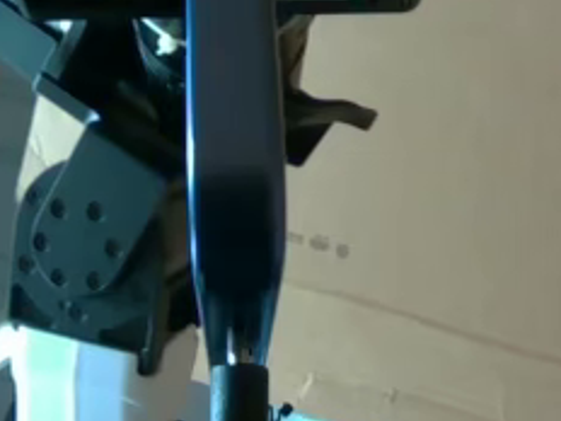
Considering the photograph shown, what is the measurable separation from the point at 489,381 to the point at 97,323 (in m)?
0.623

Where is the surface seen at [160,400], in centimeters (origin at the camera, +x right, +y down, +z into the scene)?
(-4.4, 6.9, 28.7)

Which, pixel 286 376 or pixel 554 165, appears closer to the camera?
pixel 554 165

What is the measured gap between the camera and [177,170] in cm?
27.2

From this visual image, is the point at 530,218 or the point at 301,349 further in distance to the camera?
the point at 301,349

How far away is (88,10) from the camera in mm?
194

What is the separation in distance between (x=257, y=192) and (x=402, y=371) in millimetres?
797

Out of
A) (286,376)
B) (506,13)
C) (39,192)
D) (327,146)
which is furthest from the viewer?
(286,376)

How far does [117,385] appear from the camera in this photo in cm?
27.8

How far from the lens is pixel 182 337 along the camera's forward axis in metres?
0.289

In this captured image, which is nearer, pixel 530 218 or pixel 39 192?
pixel 39 192

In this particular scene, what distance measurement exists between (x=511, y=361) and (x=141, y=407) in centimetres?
60.2

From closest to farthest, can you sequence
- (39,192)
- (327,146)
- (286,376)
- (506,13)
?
(39,192)
(506,13)
(327,146)
(286,376)

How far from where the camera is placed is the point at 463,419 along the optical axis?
2.723 ft

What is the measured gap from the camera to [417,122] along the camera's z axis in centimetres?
78.5

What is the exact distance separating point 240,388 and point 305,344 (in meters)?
0.784

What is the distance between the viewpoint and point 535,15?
74.4 cm

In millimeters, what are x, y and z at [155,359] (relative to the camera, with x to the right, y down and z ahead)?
(-44, 52, 275)

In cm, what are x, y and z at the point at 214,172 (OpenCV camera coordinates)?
(-0.6, -0.3, 6.7)

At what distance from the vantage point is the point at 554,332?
79.2cm

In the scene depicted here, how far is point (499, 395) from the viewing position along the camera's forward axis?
0.816 m

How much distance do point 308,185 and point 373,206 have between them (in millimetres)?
71

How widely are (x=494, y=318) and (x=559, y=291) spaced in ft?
0.225
